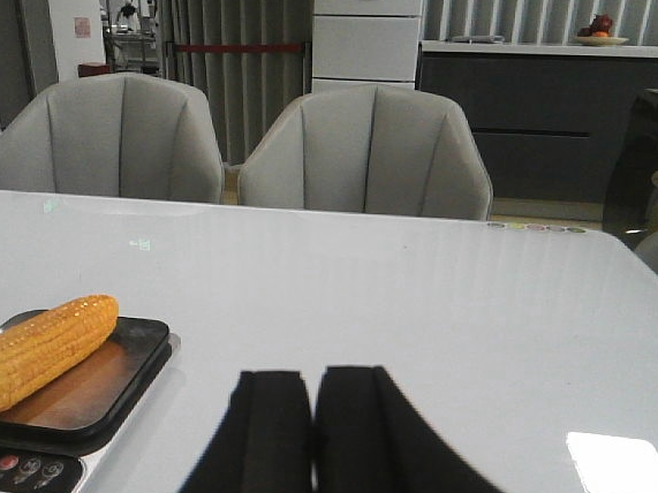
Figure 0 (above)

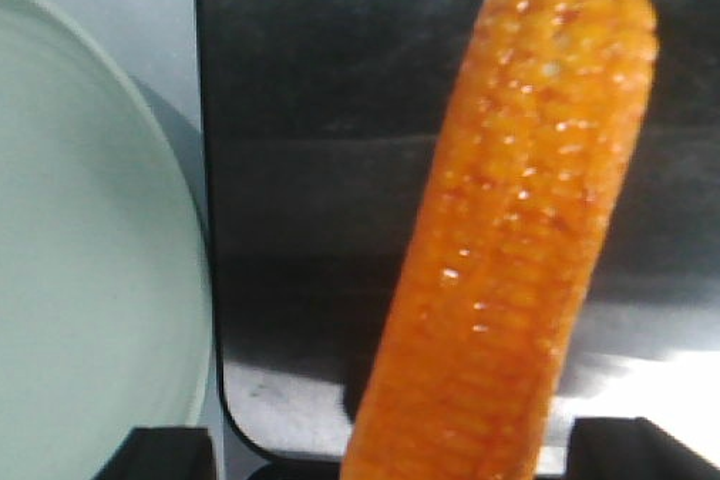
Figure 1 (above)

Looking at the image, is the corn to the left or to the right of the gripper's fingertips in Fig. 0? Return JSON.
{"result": "left"}
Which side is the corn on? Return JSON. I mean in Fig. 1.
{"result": "right"}
